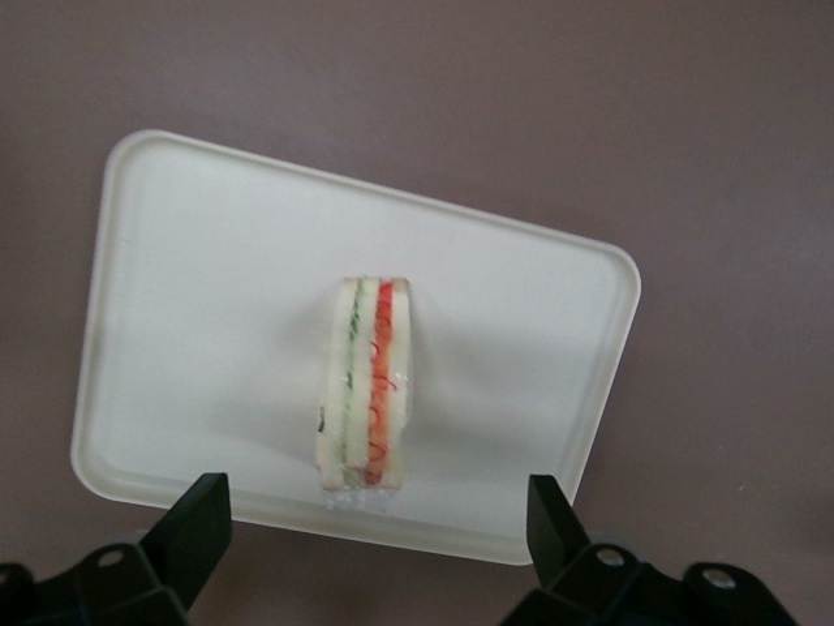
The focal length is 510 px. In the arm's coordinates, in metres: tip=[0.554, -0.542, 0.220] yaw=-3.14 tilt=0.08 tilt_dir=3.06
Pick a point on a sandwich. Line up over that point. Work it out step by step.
Sandwich: pixel (369, 391)
Where the gripper would land: (379, 361)
Gap right in the image ~ -0.006 m
Gap up in the image ~ -0.018 m
Image right, in the arm's axes = (cos(yaw), sin(yaw)) = (cos(-3.14), sin(-3.14)) = (-1.000, -0.002)
Image up, in the arm's axes = (-sin(yaw), cos(yaw)) = (0.002, -1.000)
Move = gap right * image right + gap up * image up = -0.006 * (-1.000, -0.002) + (-0.018) * (0.002, -1.000) = (0.006, 0.018) m
New position = tip + move = (0.554, -0.542) + (0.006, 0.018) = (0.560, -0.524) m
Length of the move = sqrt(0.006**2 + 0.018**2) = 0.019 m
Lined up before the move (within 0.02 m)? 0.019 < 0.02, so yes
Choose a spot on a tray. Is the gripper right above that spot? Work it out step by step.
Tray: pixel (196, 287)
Where the gripper would land: (379, 361)
Gap right in the image ~ -0.127 m
Gap up in the image ~ 0.041 m
Image right, in the arm's axes = (cos(yaw), sin(yaw)) = (cos(-3.14), sin(-3.14)) = (-1.000, -0.002)
Image up, in the arm's axes = (-sin(yaw), cos(yaw)) = (0.002, -1.000)
Move = gap right * image right + gap up * image up = -0.127 * (-1.000, -0.002) + 0.041 * (0.002, -1.000) = (0.127, -0.041) m
New position = tip + move = (0.554, -0.542) + (0.127, -0.041) = (0.681, -0.583) m
Length of the move = sqrt(0.127**2 + (-0.041)**2) = 0.133 m
Lined up (within 0.02 m)? 0.133 >= 0.02, so no
